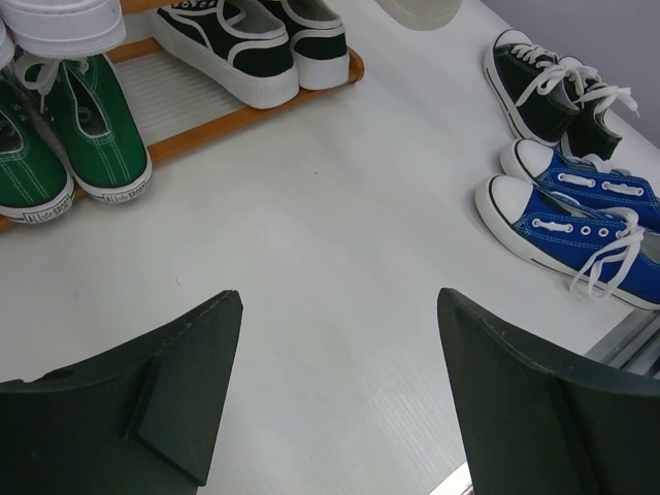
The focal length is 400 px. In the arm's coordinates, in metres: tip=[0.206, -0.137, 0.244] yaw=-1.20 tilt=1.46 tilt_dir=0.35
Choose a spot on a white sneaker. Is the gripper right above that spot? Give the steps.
White sneaker: at (52, 28)
Where the gripper would land: (290, 419)
Error right in the picture ≈ -0.186 m
Error up in the picture ≈ 0.197 m
Picture right, in the arm's axes = (cos(yaw), sin(yaw)) = (cos(-1.20), sin(-1.20)) = (0.362, -0.932)
Picture up, in the arm's axes = (-sin(yaw), cos(yaw)) = (0.932, 0.362)
Move = error right × picture right + error up × picture up = -0.186 × (0.362, -0.932) + 0.197 × (0.932, 0.362) = (0.116, 0.245) m
New position = tip + move = (0.206, -0.137) + (0.116, 0.245) = (0.322, 0.108) m
Length of the move = √(0.116² + 0.245²) = 0.271 m
Lined up (within 0.02 m)? 0.271 ≥ 0.02, so no
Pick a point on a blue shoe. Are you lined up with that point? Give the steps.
Blue shoe: at (601, 248)
Where the gripper would land: (290, 419)
Error right in the picture ≈ 0.324 m
Error up in the picture ≈ 0.180 m
Picture right, in the arm's axes = (cos(yaw), sin(yaw)) = (cos(-1.20), sin(-1.20)) = (0.362, -0.932)
Picture up, in the arm's axes = (-sin(yaw), cos(yaw)) = (0.932, 0.362)
Move = error right × picture right + error up × picture up = 0.324 × (0.362, -0.932) + 0.180 × (0.932, 0.362) = (0.285, -0.237) m
New position = tip + move = (0.206, -0.137) + (0.285, -0.237) = (0.491, -0.374) m
Length of the move = √(0.285² + (-0.237)²) = 0.371 m
Lined up (within 0.02 m)? 0.371 ≥ 0.02, so no
